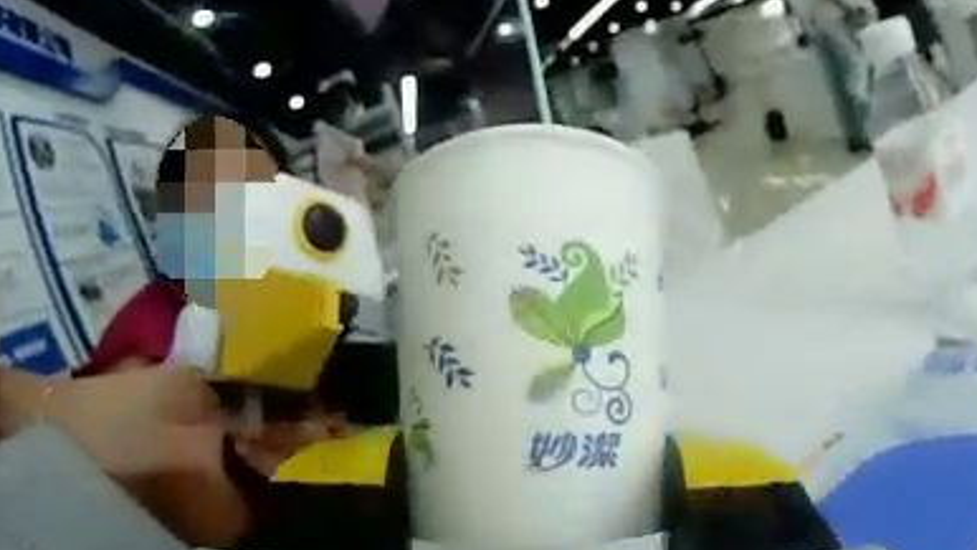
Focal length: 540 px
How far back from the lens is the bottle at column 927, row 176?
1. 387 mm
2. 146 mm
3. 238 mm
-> 3
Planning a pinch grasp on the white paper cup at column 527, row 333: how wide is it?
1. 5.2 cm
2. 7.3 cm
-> 1
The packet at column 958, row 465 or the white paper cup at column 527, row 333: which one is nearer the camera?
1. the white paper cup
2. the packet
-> 1
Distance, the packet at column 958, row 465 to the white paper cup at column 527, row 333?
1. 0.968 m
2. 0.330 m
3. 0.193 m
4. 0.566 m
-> 3
